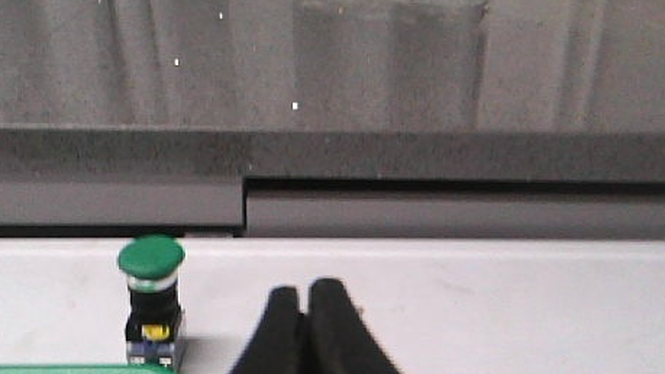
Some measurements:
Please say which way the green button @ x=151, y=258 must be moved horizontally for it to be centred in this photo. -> Right.
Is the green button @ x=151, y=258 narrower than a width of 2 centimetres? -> No.
